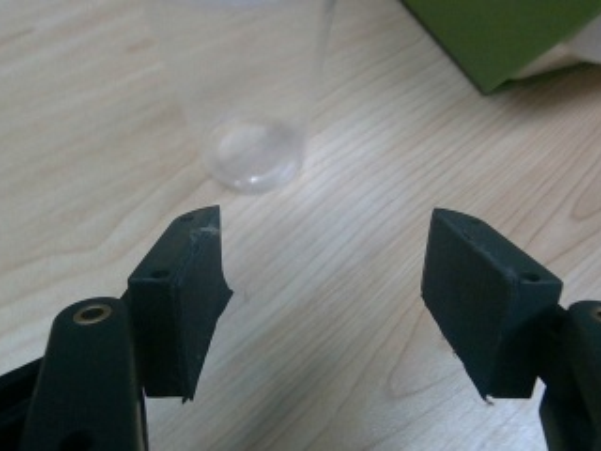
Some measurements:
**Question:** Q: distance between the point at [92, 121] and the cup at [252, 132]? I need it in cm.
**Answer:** 10.5 cm

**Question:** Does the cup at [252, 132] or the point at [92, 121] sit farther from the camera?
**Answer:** the point at [92, 121]

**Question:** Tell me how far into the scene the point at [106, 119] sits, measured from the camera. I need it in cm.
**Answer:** 20.2 cm

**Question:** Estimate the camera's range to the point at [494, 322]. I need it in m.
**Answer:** 0.077 m

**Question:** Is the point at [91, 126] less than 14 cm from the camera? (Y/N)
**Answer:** N

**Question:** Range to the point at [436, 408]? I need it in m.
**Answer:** 0.140 m

